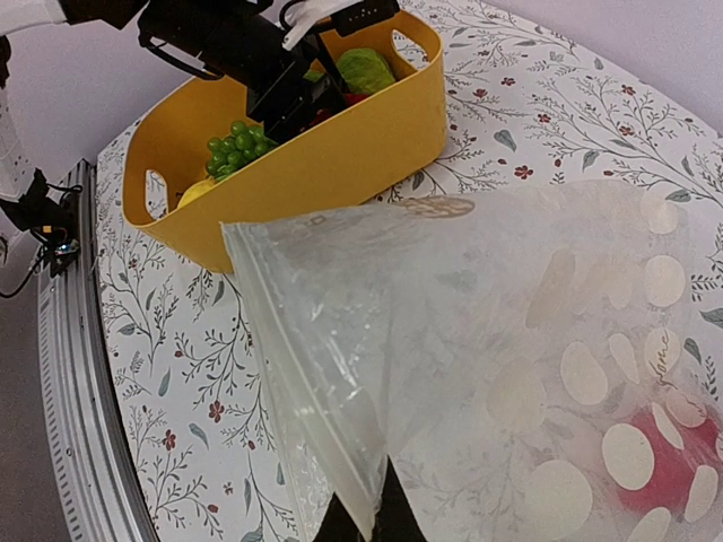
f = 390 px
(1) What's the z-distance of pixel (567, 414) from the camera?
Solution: roughly 224 millimeters
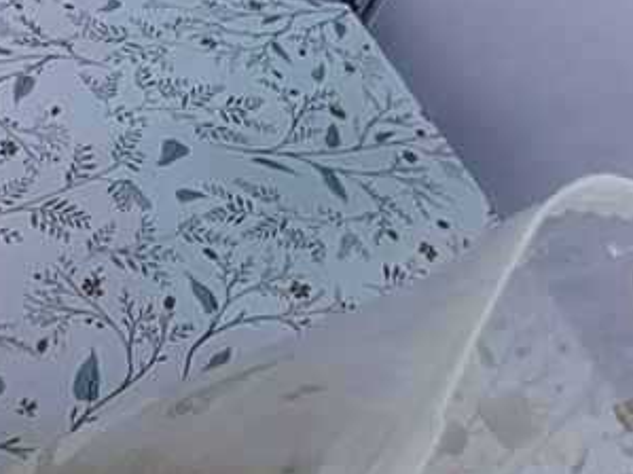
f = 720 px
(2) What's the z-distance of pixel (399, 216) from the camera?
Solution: roughly 565 millimeters
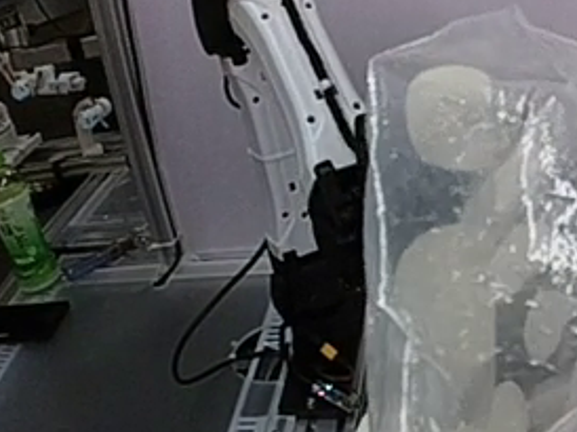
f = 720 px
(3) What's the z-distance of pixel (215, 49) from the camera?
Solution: roughly 590 millimeters
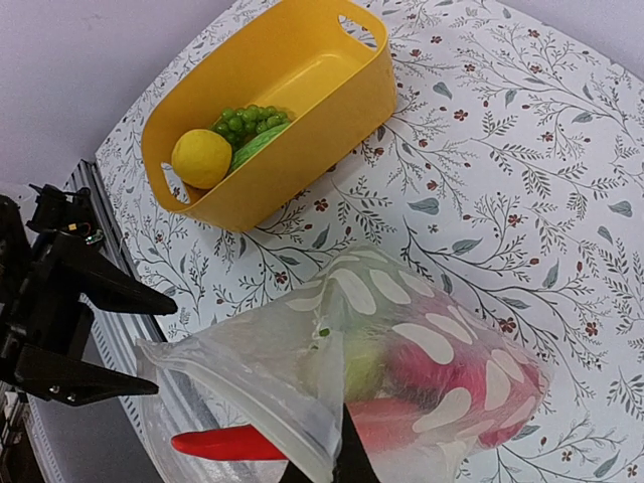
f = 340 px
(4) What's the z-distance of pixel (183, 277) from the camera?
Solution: roughly 448 millimeters
